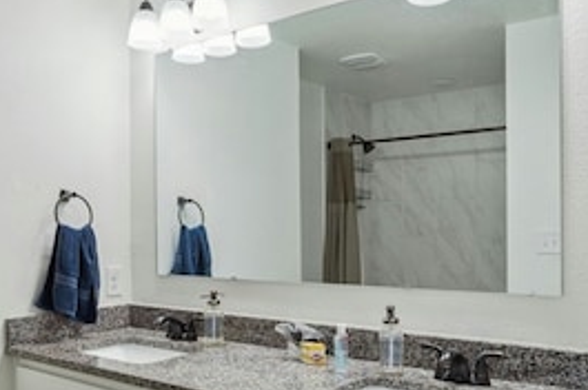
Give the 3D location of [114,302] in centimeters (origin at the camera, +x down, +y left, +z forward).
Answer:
(42, 70, 230)

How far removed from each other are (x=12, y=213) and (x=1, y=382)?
0.56 meters

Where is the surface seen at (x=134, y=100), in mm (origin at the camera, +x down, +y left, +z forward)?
(-366, 642, 2438)

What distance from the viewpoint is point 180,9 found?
7.09 ft

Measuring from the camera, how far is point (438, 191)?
173 cm

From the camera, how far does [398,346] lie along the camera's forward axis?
1669mm

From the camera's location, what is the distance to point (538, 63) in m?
1.59

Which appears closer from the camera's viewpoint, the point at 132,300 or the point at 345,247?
the point at 345,247

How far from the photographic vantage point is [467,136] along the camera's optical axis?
66.3 inches

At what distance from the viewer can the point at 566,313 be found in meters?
1.50

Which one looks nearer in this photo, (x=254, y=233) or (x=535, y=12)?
(x=535, y=12)

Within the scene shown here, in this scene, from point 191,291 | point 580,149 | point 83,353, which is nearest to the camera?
point 580,149

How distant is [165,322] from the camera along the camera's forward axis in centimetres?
211

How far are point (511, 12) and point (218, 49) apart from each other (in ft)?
3.25

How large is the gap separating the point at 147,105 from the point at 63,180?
0.45m

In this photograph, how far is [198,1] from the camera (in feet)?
6.92

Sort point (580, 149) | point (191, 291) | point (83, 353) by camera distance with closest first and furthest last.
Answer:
1. point (580, 149)
2. point (83, 353)
3. point (191, 291)

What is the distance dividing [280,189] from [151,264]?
645mm

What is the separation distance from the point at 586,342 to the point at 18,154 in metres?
1.78

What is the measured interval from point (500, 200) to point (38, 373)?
1460 millimetres

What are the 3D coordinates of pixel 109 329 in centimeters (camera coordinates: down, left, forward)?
(52, 71, 226)

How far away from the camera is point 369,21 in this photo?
186 cm

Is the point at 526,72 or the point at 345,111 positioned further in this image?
the point at 345,111
